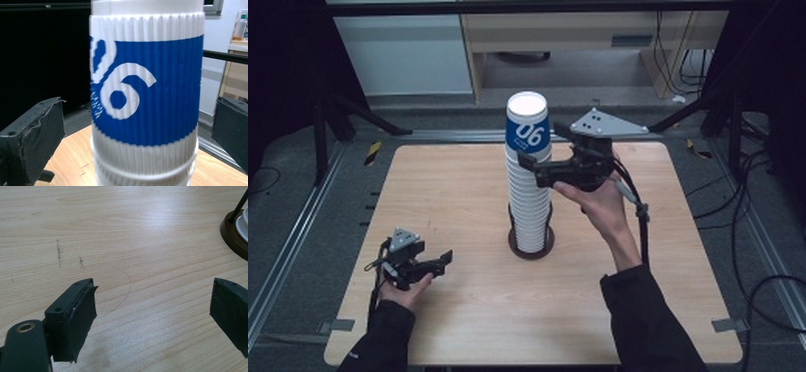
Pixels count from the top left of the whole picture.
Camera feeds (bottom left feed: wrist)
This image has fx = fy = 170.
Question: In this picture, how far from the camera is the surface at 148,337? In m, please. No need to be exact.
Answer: About 0.14 metres

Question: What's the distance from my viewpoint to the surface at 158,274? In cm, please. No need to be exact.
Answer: About 18 centimetres

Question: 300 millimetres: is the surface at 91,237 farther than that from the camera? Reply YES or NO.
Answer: NO

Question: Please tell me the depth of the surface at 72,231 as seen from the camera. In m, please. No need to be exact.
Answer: About 0.21 metres

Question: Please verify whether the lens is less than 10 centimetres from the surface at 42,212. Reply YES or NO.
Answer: NO

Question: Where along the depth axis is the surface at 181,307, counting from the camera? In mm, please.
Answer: About 155 millimetres

